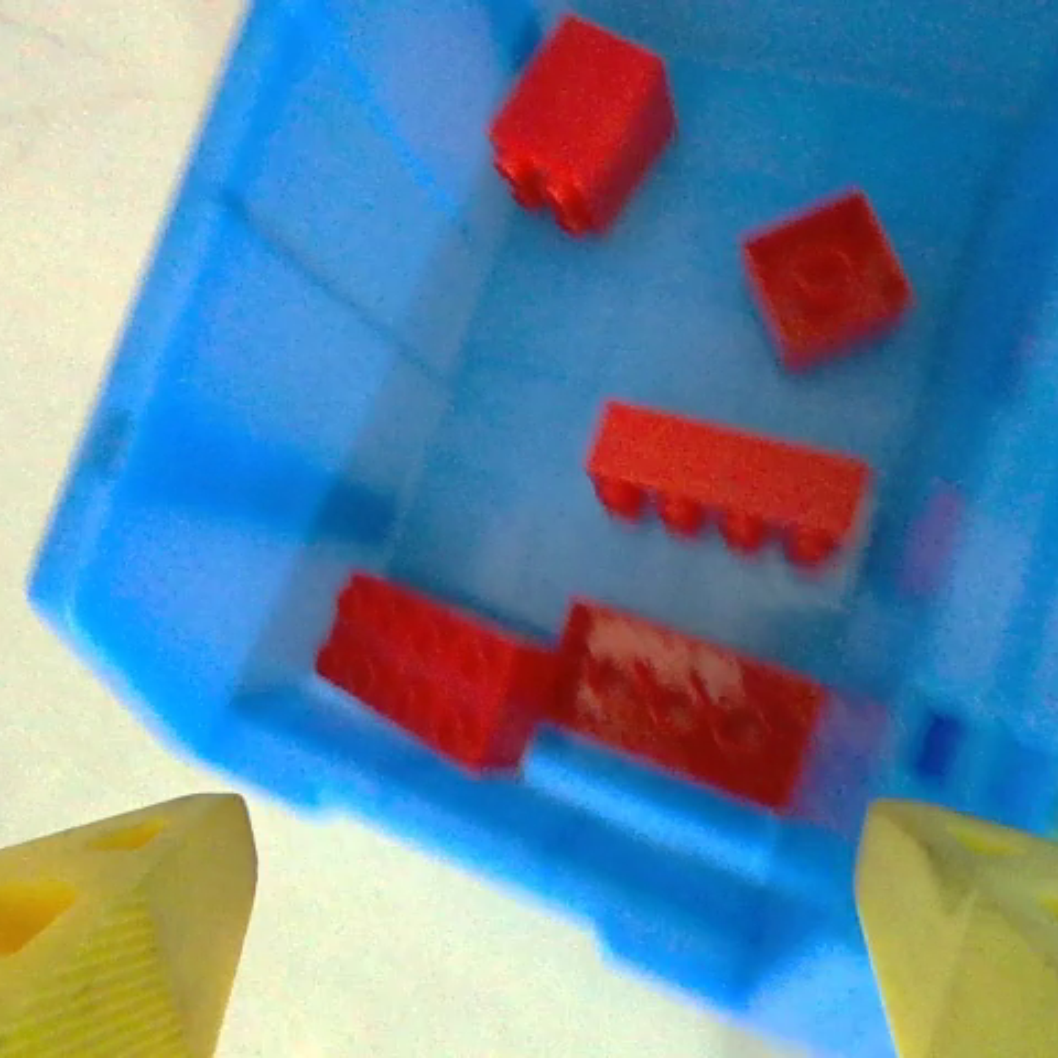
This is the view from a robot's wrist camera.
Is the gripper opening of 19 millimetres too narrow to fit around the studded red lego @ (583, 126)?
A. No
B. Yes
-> B. Yes
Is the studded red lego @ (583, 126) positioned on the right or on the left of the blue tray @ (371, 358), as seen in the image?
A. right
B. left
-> A. right
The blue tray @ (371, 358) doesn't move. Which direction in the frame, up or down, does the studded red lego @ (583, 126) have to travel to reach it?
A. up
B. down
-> B. down
